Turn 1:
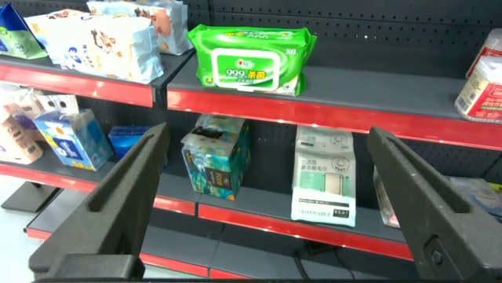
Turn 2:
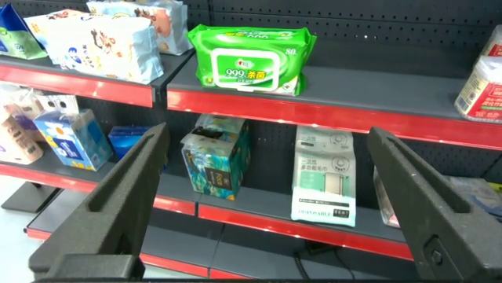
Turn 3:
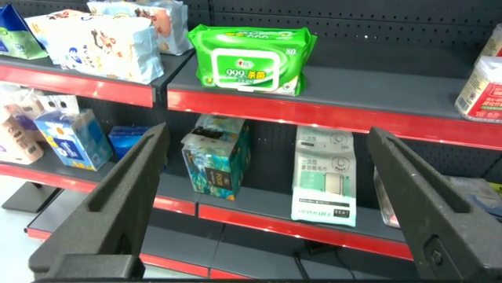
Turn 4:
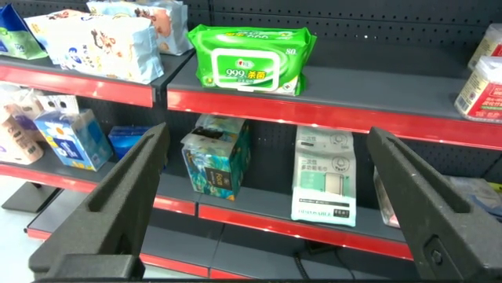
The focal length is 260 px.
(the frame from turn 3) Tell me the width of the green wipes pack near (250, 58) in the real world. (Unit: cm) Best guess: 10.5 centimeters.
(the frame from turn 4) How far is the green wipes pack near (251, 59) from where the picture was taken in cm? 41.7 centimeters, roughly.
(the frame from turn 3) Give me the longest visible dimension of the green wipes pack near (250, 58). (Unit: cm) Estimated 18.1 centimeters.
